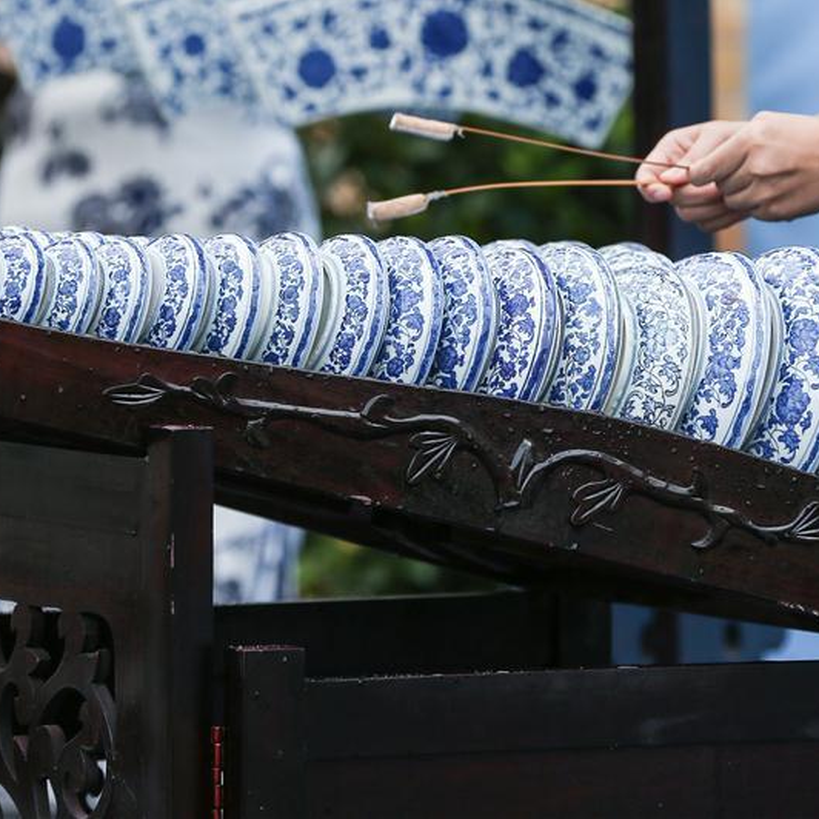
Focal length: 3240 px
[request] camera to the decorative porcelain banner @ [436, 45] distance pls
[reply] 3.06 m
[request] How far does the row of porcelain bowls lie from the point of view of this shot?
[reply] 1.88 m
